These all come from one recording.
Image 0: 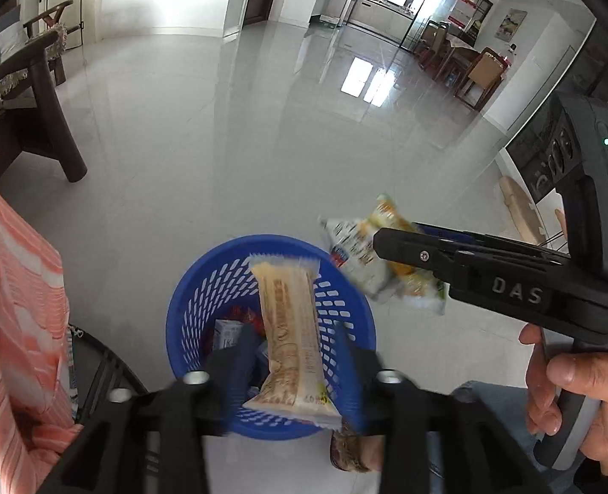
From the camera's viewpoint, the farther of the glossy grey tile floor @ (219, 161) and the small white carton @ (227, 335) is the glossy grey tile floor.
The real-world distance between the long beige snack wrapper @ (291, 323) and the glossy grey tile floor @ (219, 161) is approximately 28 inches.
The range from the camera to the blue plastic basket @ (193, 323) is 13 inches.
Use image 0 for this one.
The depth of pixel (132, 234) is 21 inches.
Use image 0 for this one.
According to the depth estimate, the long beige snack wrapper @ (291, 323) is 5 inches from the camera.
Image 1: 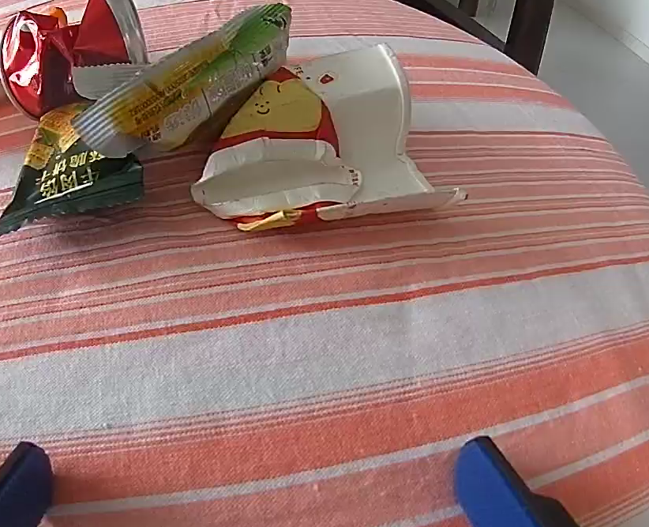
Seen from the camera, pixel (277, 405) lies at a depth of 5 inches.
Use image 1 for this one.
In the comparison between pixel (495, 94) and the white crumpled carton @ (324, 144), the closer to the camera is the white crumpled carton @ (324, 144).
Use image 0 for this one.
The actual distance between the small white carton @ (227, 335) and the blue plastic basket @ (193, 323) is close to 3 inches.
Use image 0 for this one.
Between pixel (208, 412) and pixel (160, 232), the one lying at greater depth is pixel (160, 232).
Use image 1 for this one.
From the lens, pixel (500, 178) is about 7 inches away.
